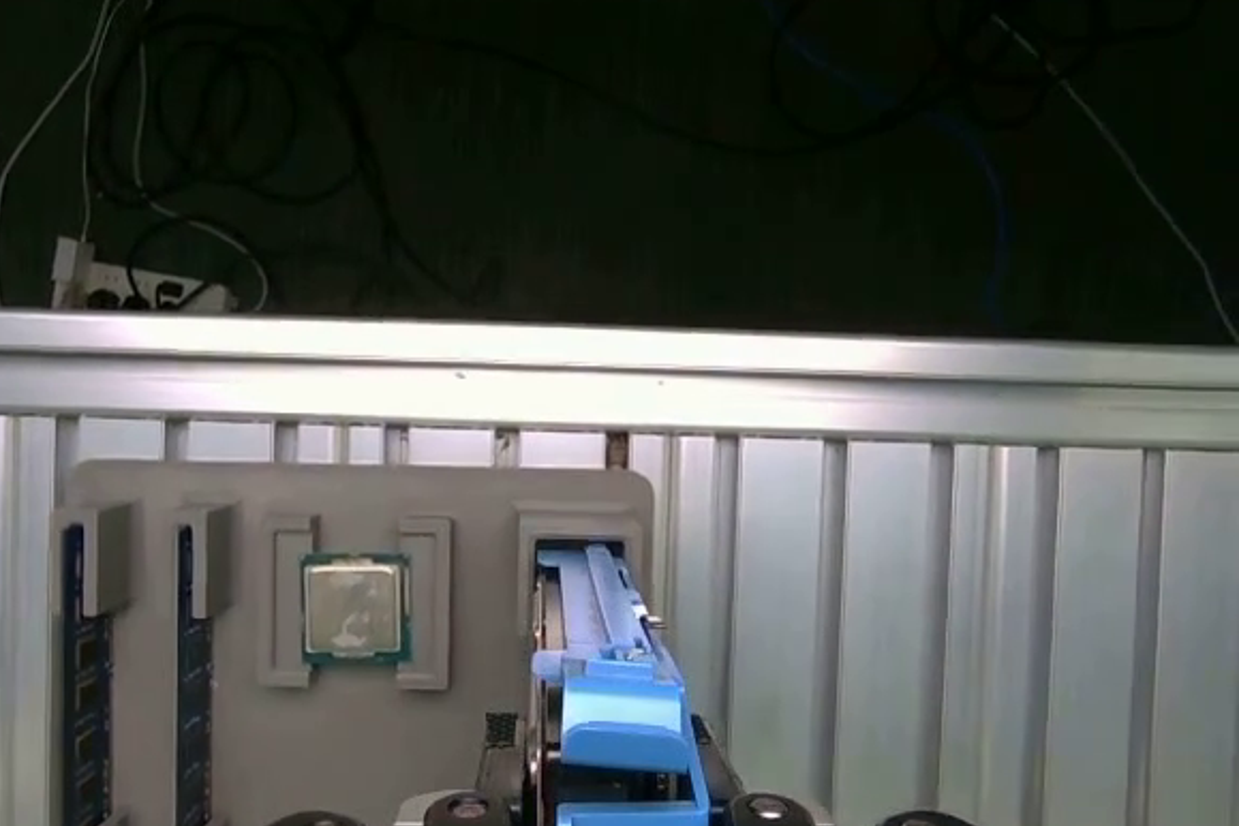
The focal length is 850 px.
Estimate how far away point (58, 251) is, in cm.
107.1
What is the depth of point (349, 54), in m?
1.124
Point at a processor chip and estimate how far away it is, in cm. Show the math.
Location: (356, 608)
Opposite edges: (354, 554), (357, 663)
Size in pixels = sqrt((357 - 354)**2 + (663 - 554)**2) = 109 px
Real size ~ 3.7 cm
Distance from the camera = focal length * real size / size in pixels = 850 * 3.7 / 109 = 28.9 cm
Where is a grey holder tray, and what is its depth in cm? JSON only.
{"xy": [150, 497], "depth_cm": 29.6}
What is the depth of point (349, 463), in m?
0.303
